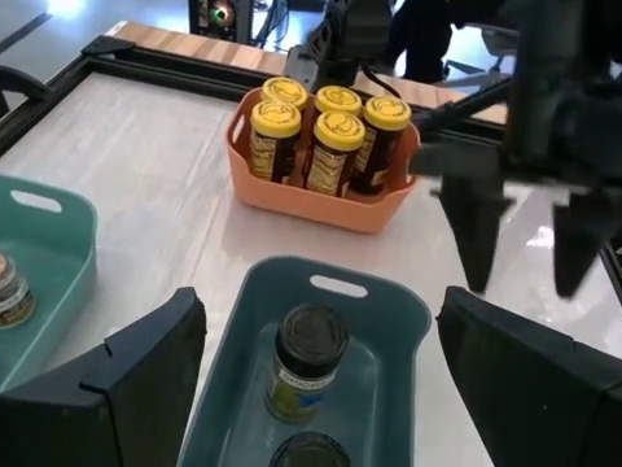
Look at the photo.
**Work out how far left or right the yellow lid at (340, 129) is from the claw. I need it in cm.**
right: 4.5 cm

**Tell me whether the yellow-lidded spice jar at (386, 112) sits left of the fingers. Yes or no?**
no

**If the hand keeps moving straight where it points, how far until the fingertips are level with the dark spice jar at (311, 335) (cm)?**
about 12.5 cm

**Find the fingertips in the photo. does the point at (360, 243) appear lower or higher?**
higher

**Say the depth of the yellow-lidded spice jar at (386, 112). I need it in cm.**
about 44.4 cm

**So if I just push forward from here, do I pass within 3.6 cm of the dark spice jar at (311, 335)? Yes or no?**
no

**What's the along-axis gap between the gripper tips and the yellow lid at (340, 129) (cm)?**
about 32.3 cm

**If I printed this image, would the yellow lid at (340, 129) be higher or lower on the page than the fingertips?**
higher

